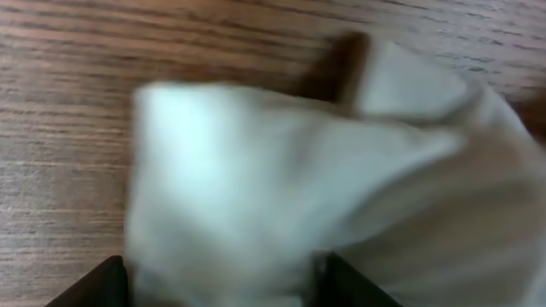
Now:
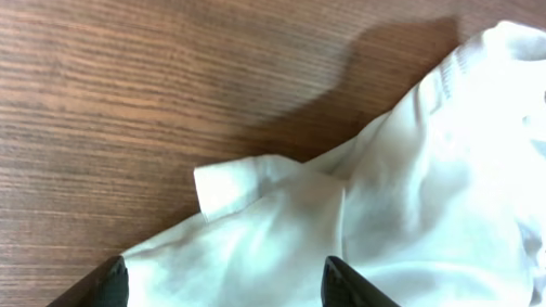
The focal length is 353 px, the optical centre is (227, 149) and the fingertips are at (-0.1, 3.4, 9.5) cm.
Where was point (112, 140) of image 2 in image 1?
[117, 47]
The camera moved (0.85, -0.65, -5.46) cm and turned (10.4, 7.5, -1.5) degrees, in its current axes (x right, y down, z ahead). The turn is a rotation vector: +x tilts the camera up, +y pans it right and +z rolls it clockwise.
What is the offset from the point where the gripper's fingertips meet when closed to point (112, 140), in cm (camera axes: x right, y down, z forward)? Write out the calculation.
Same point in image 1: (117, 47)
Lens distortion: small
Corrected for the turn = (117, 47) rotated by (-10.4, -7.5, 1.5) degrees = (71, 107)
Parallax in x = 71 − 112 = -41 px
Pixels from centre = 71 − 227 = -156 px
Depth = (focal length × move right − pixels from centre × move ahead) / parallax = (353 × 0.85 − (-156) × (-5.46)) / (-41) = (300.05 − 851.76) / (-41) = -551.71 / (-41) = 13.5 cm
Right of the camera = (x − centre x) × depth / focal length = (112 − 227) × 13.5 / 353 = -4.4 cm
Down from the camera = (y − centre y) × depth / focal length = (140 − 149) × 13.5 / 353 = -0.3 cm
From the fingertips = (right, down, depth) − fingertips = (-4.4, -0.3, 13.5) − (-0.1, 3.4, 9.5) = (-4.3, -3.7, 4.0) cm
Between the fingers? no
